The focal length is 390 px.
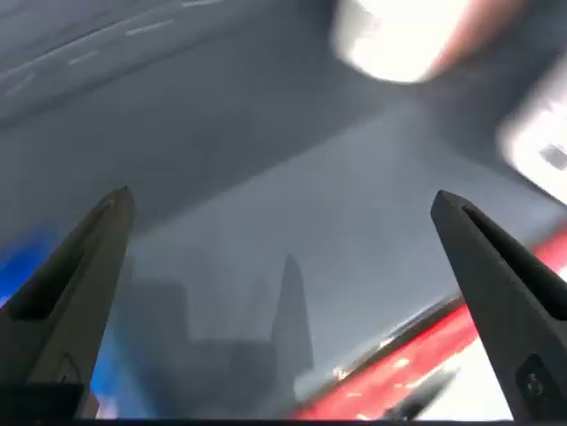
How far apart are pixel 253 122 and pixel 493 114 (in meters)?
0.192

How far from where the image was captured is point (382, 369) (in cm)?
23.4

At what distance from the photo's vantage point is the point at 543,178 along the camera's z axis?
0.919 ft

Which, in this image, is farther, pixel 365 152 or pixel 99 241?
pixel 365 152

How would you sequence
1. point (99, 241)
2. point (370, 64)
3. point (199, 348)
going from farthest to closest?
point (370, 64) > point (199, 348) > point (99, 241)

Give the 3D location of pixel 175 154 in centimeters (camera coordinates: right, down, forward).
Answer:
(-8.5, -4.6, 29.9)

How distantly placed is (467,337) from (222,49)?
11.73 inches

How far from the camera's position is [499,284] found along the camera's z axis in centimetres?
9.2

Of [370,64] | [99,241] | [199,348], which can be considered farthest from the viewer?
[370,64]

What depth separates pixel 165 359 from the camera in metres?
0.228

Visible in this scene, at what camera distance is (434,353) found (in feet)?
0.792

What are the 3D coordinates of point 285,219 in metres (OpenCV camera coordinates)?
(0.001, 0.005, 0.275)

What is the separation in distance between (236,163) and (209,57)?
11.5 cm

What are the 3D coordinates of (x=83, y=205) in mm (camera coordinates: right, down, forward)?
(-149, -6, 277)

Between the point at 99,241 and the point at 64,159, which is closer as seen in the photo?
the point at 99,241

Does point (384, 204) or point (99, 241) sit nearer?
point (99, 241)

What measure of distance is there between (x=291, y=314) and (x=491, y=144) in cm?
20.3

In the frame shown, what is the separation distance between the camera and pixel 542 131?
0.263 metres

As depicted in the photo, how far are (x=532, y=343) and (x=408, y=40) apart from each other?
0.255 metres

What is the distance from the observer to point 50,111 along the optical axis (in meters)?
0.305

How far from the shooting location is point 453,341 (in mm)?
245

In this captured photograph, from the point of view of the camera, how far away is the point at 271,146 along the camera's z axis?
0.304 m
